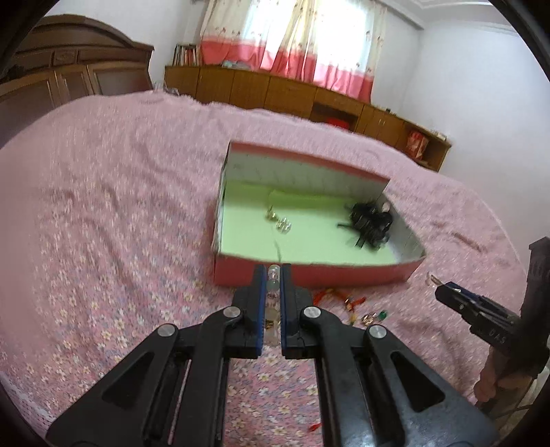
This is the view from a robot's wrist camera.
* **the red open box seen at column 309, row 277-to-black feathery hairpiece seen at column 370, row 220 depth gap:** 10.2 centimeters
* **point column 325, row 278 z-depth:** 20.1 centimeters
* **point column 312, row 286 distance from lens:** 21.2 centimeters
* **direct distance the black feathery hairpiece seen at column 370, row 220–the red open box seen at column 309, row 277:** 16.1 centimeters
* **spatial distance point column 393, row 248 to point column 173, row 344:** 34.3 centimeters
